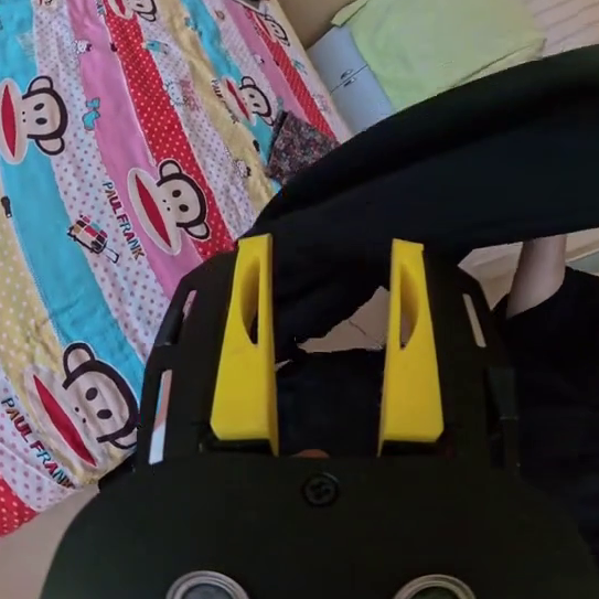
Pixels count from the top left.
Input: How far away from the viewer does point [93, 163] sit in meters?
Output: The camera is separated from point [93, 163] by 0.504 m.
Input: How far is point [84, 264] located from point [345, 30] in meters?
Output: distance from point [84, 264] to point [345, 30] is roughly 1.916 m
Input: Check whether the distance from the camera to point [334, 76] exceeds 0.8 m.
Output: yes
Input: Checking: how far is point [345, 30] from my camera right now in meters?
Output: Point [345, 30] is at a depth of 1.408 m.
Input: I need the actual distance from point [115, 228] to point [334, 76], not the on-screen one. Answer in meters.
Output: The vector from point [115, 228] to point [334, 76] has a length of 1.731 m.
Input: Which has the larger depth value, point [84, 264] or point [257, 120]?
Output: Between point [84, 264] and point [257, 120], the one lying at greater depth is point [257, 120].
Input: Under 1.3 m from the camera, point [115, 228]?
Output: yes
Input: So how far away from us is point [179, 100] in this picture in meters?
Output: Seen from the camera, point [179, 100] lies at a depth of 0.647 m.
